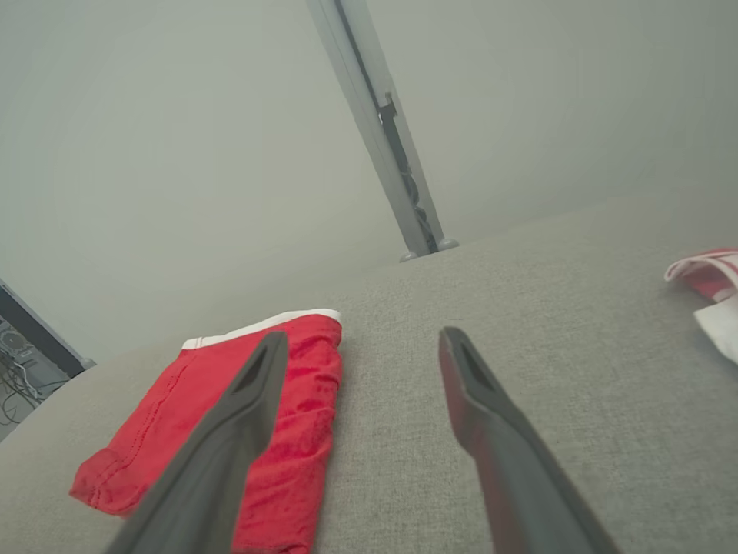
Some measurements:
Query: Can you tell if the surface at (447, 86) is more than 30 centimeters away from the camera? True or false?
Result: true
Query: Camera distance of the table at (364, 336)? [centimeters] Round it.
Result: approx. 31 centimeters
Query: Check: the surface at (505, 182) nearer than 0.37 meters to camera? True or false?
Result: false
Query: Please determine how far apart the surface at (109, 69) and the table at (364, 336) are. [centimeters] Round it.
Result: approx. 65 centimeters
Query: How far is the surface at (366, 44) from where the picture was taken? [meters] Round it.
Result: approx. 0.58 meters
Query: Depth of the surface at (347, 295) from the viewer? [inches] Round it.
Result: approx. 16 inches
